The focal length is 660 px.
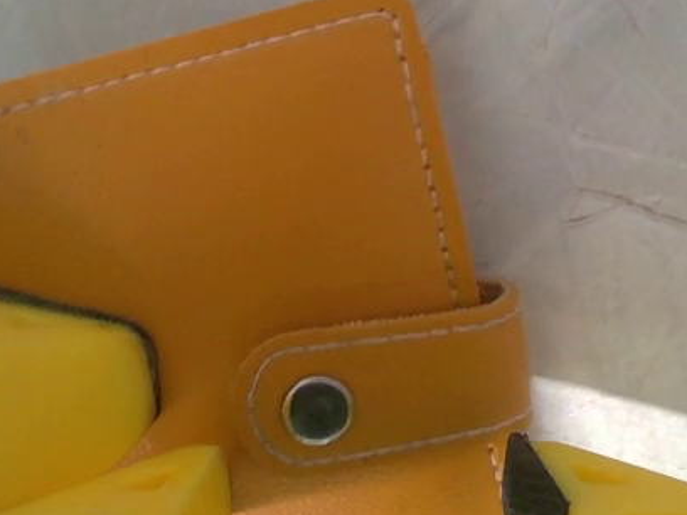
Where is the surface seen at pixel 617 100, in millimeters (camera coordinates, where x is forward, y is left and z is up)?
(89, -38, 22)

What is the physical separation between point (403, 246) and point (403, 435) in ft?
0.085

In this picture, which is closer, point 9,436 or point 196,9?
point 9,436

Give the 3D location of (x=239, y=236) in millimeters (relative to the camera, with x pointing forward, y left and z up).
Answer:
(90, 14, 3)

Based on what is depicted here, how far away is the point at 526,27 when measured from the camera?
0.090 metres

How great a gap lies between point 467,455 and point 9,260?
70 millimetres

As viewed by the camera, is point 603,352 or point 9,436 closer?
point 9,436

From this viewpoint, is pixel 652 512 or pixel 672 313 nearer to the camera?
pixel 652 512

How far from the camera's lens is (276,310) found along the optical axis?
93 mm

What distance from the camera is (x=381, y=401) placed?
90 mm

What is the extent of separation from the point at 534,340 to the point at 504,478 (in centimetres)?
2.4

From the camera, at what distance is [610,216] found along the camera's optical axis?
3.77 inches

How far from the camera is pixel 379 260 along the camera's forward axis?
90 mm

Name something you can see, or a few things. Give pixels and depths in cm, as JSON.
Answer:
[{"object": "strap", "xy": [384, 386], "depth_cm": 9.0}]

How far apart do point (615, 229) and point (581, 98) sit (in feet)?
0.066

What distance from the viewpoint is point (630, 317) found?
100mm

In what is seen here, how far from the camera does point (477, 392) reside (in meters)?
0.090

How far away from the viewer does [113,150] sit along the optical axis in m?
0.088
